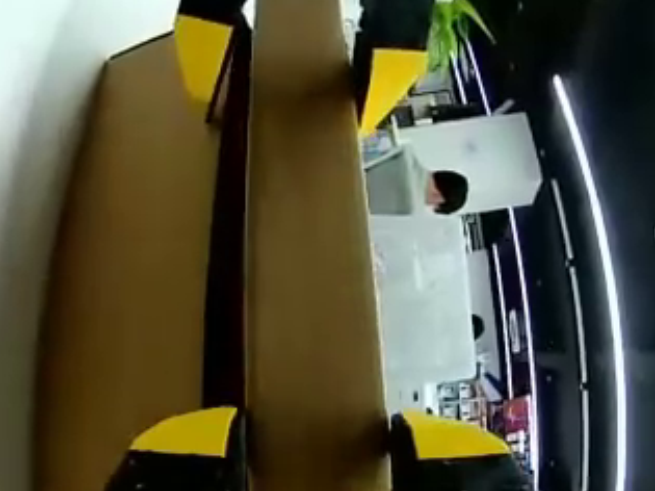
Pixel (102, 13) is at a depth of 18.4 centimeters.
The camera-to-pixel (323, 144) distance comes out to 15.2 centimeters.
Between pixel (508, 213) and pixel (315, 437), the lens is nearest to pixel (315, 437).
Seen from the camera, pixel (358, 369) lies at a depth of 12.0 centimeters.
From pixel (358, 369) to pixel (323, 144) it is 7.8 centimeters.
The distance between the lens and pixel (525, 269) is 490.9 centimeters.
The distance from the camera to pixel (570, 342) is 450.2 centimeters.
